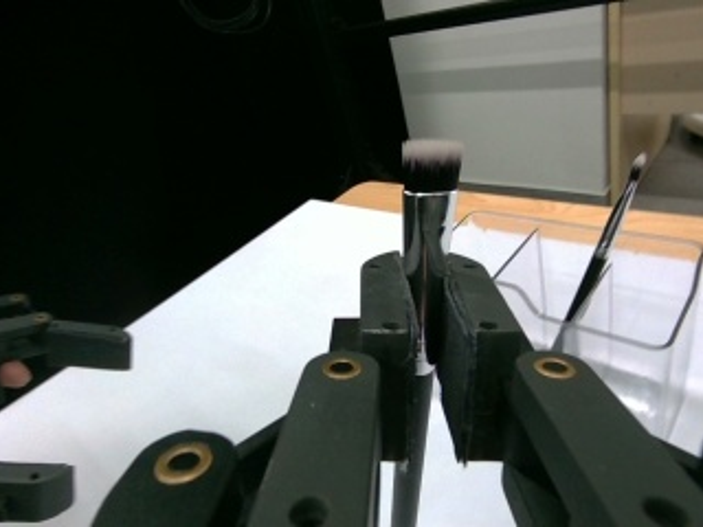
From where the camera stands, is point (501, 506) or point (45, 282) closer? Reply in plain English.
=> Going with point (501, 506).
the depth at point (411, 359)? Reply in plain English.
=> Roughly 8.0 cm.
How much more distant than point (475, 420) is point (697, 132)? Reply in plain English.
=> 147.3 cm more distance.
How far does the camera sit from point (666, 413)? Reply in plain English.
=> Maybe 22.0 cm.
Measure the straight-line distance from point (666, 413) to point (411, 359). Reply in plain English.
=> ~20.7 cm
Estimate depth: point (532, 449). Reply in plain English.
=> Around 6.9 cm.
